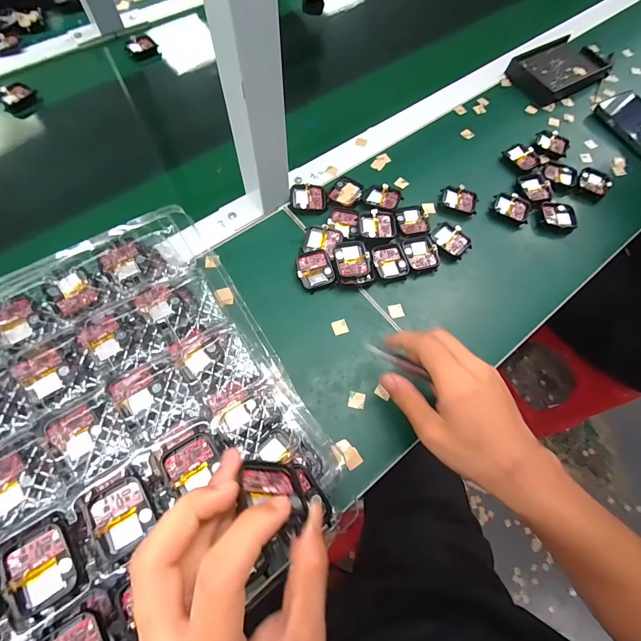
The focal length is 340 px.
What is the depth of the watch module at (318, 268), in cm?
38.1
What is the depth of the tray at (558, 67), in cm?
54.0
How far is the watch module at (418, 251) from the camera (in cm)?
39.8
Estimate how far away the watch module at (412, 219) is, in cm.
41.6
